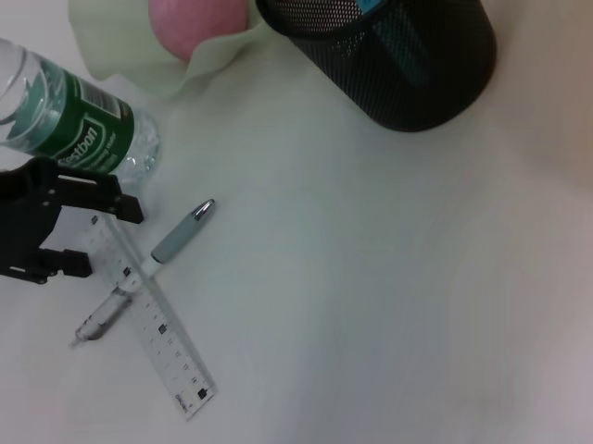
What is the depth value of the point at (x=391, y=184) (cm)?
about 30 cm
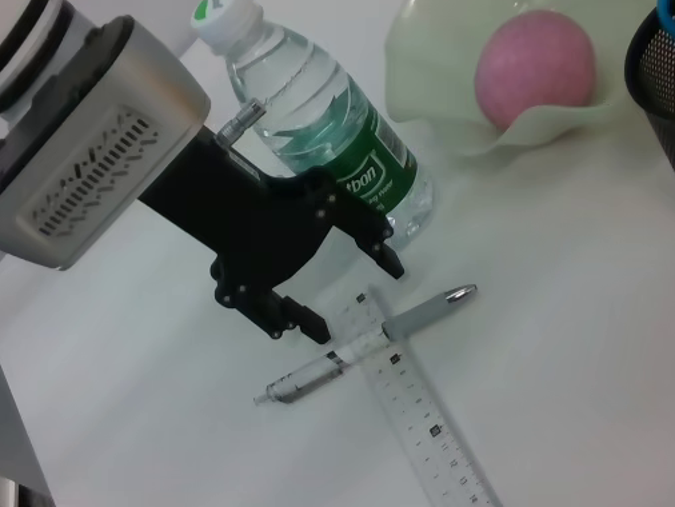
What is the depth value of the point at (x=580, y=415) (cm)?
about 36 cm
